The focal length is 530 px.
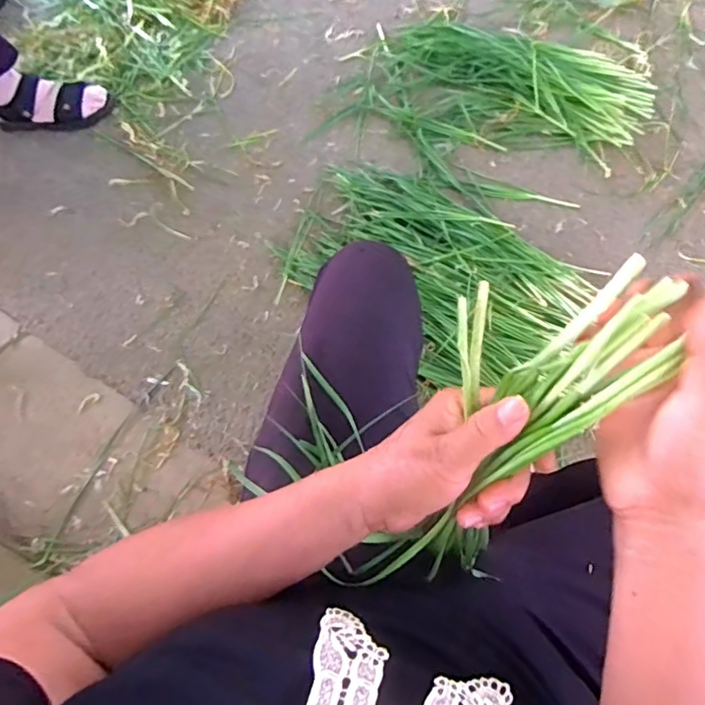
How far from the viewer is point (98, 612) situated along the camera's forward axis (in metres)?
0.325

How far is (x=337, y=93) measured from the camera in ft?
3.590

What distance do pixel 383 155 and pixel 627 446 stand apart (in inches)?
34.76

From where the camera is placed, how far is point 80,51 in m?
1.174

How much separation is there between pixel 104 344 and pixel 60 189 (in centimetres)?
34.5

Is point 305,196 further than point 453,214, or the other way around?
point 305,196

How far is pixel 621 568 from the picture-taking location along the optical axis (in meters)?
0.273

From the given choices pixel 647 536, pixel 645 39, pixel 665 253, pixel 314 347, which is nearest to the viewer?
pixel 647 536

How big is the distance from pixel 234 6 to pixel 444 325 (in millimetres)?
922

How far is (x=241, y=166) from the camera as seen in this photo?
3.508ft

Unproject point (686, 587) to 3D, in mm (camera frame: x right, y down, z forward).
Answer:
(163, 113, 246)

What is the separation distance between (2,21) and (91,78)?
31.1 centimetres

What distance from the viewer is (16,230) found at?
3.576 feet

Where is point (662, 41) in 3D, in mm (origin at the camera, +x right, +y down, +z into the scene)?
(666, -668, 1015)

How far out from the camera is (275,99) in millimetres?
1112

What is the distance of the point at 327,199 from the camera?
1014 millimetres

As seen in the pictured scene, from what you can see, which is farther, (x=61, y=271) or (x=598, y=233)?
(x=61, y=271)

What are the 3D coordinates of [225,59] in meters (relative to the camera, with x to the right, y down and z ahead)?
(-0.265, -0.639, 1.158)

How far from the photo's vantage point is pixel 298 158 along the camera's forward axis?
1066 mm

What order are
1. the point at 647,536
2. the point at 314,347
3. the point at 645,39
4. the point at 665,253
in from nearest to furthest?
1. the point at 647,536
2. the point at 314,347
3. the point at 665,253
4. the point at 645,39

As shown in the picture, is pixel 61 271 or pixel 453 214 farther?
pixel 61 271

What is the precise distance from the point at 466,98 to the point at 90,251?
78.8cm

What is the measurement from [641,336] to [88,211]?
1.086m
